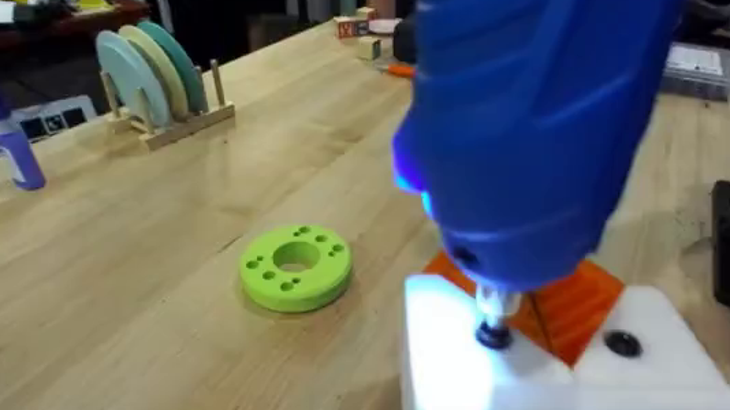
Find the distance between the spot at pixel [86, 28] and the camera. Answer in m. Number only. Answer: 1.393
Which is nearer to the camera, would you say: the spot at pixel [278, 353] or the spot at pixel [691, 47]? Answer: spot at pixel [278, 353]
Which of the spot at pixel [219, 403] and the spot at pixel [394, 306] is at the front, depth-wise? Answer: spot at pixel [219, 403]
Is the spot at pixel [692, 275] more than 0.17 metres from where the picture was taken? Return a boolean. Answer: True
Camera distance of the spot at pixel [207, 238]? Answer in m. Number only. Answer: 0.452
